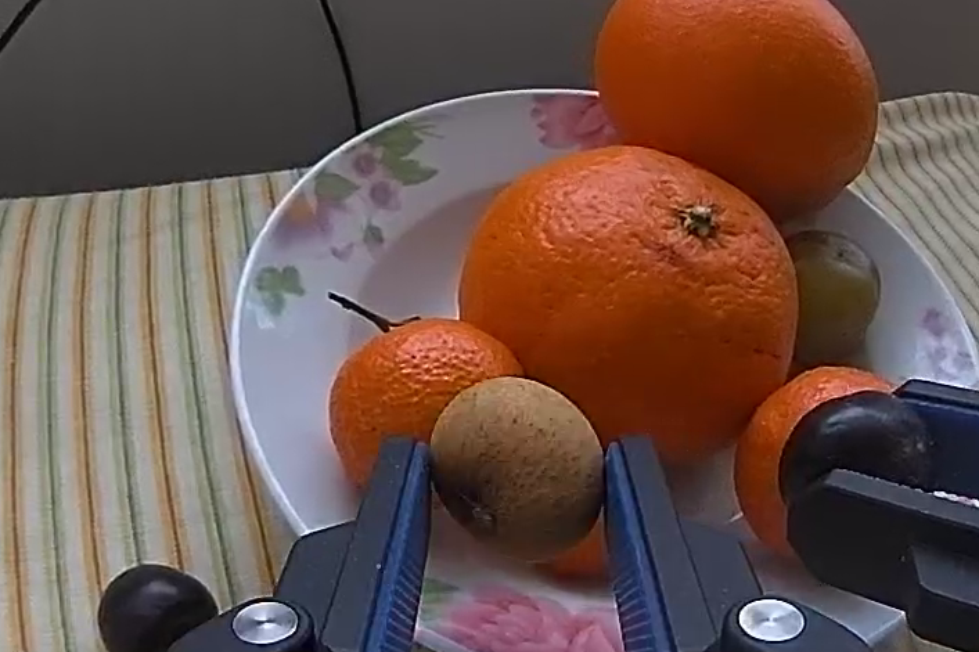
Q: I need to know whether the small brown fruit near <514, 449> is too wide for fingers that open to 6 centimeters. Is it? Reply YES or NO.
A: NO.
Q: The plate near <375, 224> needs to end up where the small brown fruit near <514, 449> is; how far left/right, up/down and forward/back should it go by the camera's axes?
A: Right 3.5 centimeters, down 3.3 centimeters and back 10.0 centimeters.
